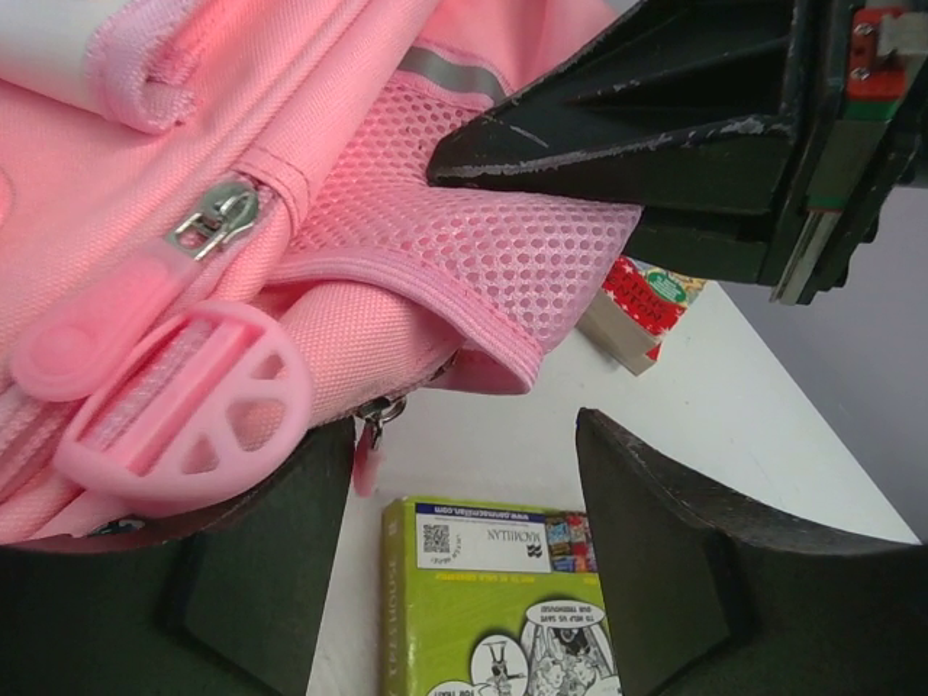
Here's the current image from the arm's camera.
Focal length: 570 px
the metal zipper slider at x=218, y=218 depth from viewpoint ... 10.0 cm.
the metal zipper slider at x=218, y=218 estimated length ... 1.8 cm.
